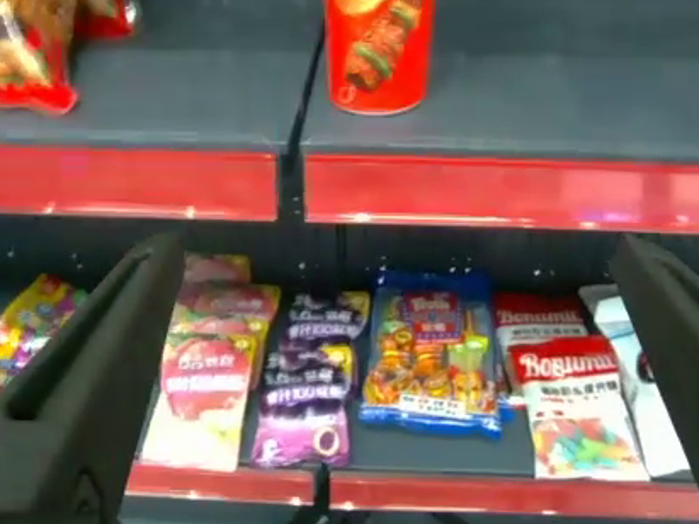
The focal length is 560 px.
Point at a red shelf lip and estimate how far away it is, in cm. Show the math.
Position in the image: (497, 191)
Endpoints: (604, 228), (606, 162)
Span in the image = sqrt((606 - 604)^2 + (228 - 162)^2) = 66 px
True span: about 3.9 cm
Depth = focal length * true span / span in the image = 560 * 3.9 / 66 = 33.1 cm
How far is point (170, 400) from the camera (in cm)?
66.3
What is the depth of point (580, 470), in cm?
61.5
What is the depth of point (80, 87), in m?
0.39
